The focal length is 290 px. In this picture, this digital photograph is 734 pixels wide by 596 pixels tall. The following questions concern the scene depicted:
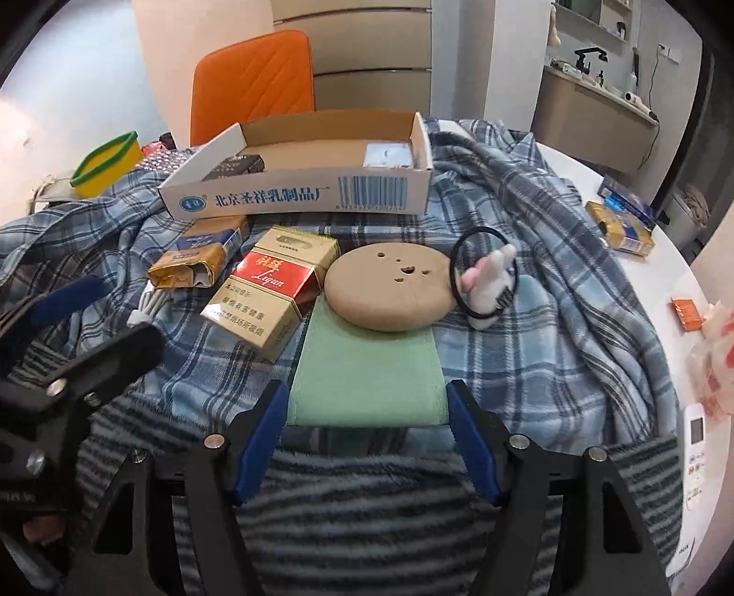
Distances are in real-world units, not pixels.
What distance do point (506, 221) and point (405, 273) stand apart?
12.3 centimetres

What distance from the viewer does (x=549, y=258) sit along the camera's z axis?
0.188 meters

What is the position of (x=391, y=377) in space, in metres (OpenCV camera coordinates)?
(0.011, 0.035, 0.123)

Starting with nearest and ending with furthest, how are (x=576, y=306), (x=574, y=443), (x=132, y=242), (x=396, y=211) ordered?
(x=574, y=443)
(x=576, y=306)
(x=396, y=211)
(x=132, y=242)

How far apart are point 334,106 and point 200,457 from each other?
43.60 inches

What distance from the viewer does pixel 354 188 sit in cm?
19.7

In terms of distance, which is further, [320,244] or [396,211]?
[396,211]

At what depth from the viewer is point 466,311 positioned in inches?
6.21

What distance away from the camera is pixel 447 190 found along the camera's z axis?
247 mm

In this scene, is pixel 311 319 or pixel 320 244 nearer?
pixel 311 319

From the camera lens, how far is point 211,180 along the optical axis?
19.5 centimetres

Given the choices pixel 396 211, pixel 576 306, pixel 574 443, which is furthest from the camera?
pixel 396 211

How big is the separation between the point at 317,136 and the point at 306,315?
0.870 feet

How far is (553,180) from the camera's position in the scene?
231 mm

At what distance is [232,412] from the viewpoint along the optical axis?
0.137 m

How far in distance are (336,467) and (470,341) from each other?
10.6 cm

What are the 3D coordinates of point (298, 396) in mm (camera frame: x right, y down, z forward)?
(-30, 43, 119)

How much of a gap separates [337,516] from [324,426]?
0.039 m

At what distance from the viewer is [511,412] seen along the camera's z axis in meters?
0.126

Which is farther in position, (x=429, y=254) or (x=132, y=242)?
(x=132, y=242)

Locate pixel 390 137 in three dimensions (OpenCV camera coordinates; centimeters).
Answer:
(2.9, -20.3, 32.0)

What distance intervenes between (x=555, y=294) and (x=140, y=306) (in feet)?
1.031

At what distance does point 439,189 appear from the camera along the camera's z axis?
0.251 m
